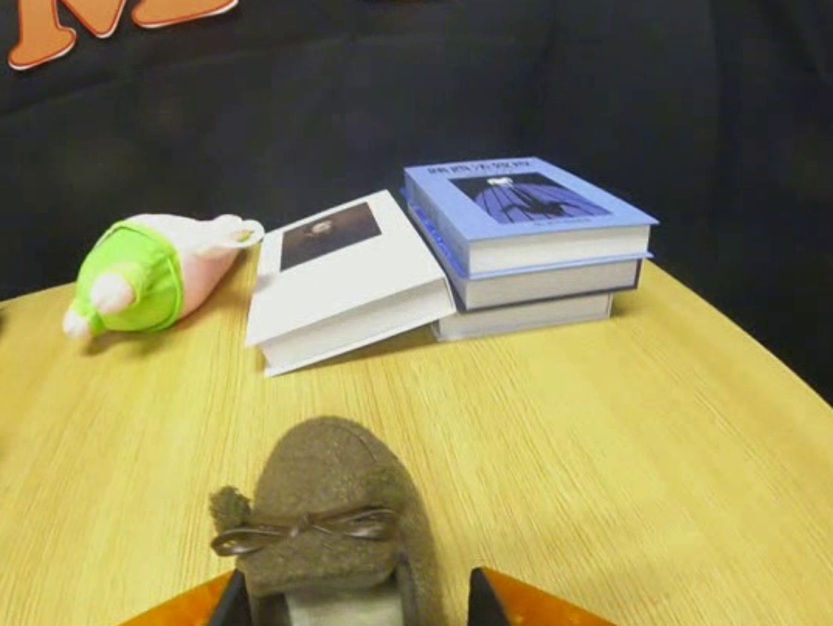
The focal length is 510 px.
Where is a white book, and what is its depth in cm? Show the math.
Location: (349, 274)
Endpoints: (250, 311), (429, 248)
Apparent span = sqrt((429 - 250)^2 + (311 - 248)^2) = 190 px
Actual span ≈ 16.0 cm
Distance from the camera = focal length * actual span / apparent span = 510 * 16.0 / 190 = 42.9 cm
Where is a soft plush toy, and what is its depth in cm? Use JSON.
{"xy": [155, 266], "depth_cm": 41.7}
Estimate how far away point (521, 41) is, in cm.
55.6
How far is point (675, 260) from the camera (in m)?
0.78
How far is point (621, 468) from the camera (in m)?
0.26
